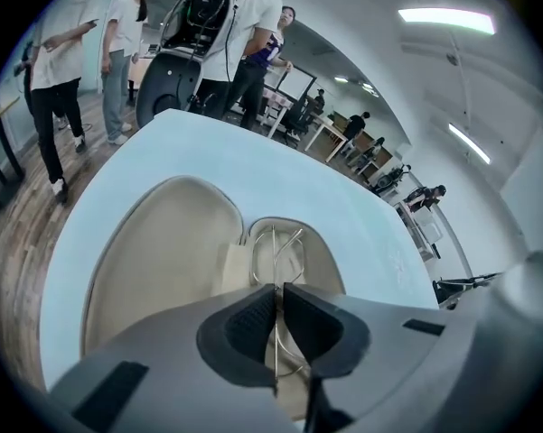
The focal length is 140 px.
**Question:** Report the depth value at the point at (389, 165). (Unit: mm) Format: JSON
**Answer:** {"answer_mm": 3694}

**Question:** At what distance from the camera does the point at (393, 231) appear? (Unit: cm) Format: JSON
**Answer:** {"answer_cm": 42.4}

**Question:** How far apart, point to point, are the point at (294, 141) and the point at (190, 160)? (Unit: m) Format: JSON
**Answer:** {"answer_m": 2.785}

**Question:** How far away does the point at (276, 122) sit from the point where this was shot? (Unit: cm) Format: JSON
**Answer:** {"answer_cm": 166.9}

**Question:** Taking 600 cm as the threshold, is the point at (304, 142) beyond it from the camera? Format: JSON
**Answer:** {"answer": false}

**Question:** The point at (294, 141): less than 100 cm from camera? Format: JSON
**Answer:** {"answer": false}

